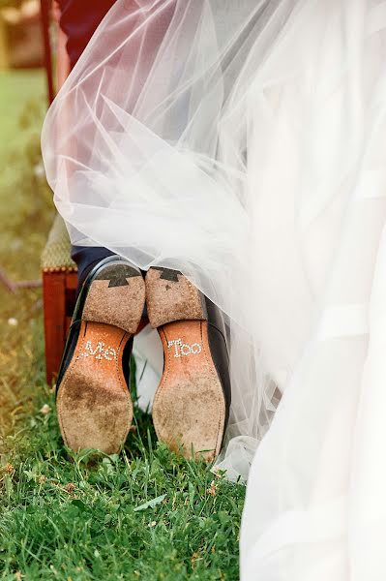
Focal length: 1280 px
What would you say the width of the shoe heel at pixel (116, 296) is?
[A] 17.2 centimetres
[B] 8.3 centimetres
B
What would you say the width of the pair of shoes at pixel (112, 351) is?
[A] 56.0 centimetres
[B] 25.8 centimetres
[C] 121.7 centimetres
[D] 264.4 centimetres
B
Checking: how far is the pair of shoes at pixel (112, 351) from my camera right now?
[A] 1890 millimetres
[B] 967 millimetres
A
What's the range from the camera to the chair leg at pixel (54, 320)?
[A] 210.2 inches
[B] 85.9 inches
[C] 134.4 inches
B
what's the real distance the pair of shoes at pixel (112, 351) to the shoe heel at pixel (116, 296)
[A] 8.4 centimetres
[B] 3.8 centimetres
A
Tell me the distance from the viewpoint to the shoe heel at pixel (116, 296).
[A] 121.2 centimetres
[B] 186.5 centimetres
B
